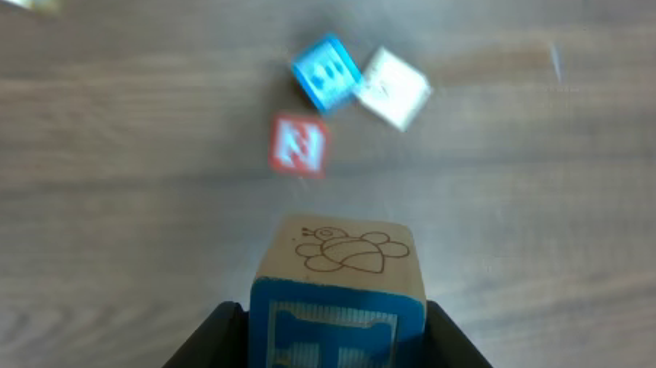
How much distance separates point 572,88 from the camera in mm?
285

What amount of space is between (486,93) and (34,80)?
277 mm

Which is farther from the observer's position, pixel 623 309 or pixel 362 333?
pixel 623 309

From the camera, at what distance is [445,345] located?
0.248 feet

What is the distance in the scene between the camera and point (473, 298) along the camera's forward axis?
32.4 cm

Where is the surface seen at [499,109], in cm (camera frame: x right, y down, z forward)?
(10.4, -4.5, 28.9)

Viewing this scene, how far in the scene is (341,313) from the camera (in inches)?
3.22

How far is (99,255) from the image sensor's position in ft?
1.031

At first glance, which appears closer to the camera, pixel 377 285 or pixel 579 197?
pixel 377 285

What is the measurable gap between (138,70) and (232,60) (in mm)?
58

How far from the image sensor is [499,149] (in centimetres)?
29.5

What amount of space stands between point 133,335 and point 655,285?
35.6cm

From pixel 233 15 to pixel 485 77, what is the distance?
154mm

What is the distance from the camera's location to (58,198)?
0.303 metres

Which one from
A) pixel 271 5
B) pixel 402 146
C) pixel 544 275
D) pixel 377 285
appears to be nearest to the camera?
pixel 377 285

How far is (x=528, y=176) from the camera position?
0.300 metres

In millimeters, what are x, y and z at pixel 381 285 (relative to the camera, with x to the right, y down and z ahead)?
(9, 17, 82)

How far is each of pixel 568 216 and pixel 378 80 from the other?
157 mm

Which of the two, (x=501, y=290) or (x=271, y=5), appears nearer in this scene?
(x=271, y=5)

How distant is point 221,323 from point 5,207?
0.968 ft

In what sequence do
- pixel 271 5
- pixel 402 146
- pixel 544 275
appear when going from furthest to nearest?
pixel 544 275 > pixel 402 146 > pixel 271 5

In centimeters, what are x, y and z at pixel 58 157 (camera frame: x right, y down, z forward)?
(-17.2, -1.7, 29.6)

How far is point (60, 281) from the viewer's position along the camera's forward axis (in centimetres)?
32.0
